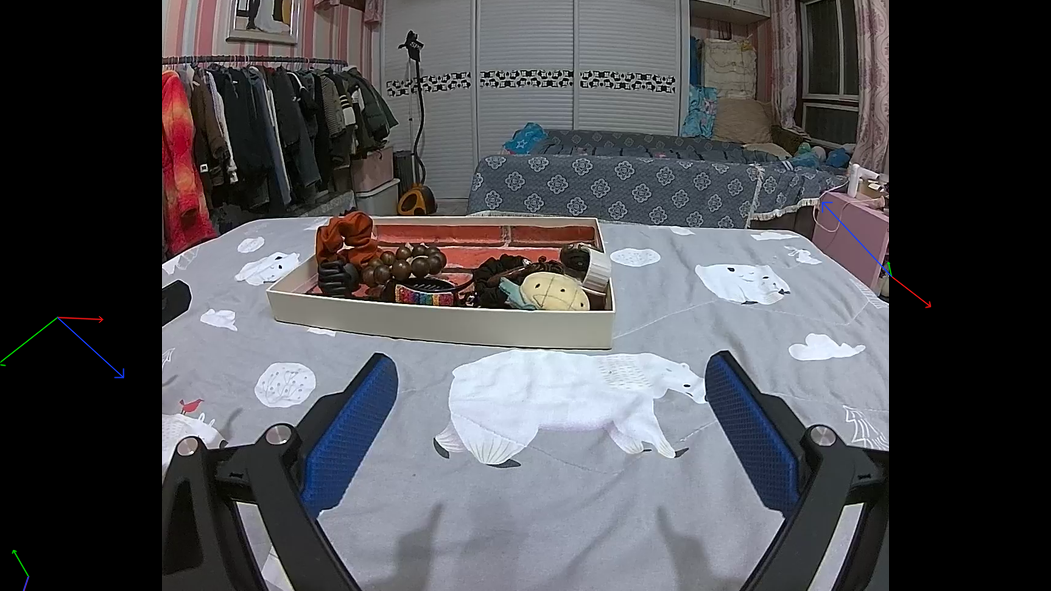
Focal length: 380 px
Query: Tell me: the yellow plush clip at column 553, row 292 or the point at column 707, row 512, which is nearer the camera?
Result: The point at column 707, row 512
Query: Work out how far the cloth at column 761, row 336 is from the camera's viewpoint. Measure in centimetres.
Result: 27.7 centimetres
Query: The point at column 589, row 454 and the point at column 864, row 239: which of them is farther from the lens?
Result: The point at column 864, row 239
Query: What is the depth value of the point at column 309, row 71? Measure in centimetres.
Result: 173.7 centimetres
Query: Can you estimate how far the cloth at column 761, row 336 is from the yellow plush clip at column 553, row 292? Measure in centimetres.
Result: 18.5 centimetres
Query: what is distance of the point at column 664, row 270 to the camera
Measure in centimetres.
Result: 40.1 centimetres
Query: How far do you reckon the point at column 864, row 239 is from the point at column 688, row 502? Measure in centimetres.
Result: 165.8 centimetres
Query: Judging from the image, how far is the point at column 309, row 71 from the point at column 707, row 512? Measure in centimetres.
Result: 258.9 centimetres
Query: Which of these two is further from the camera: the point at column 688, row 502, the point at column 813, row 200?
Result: The point at column 813, row 200
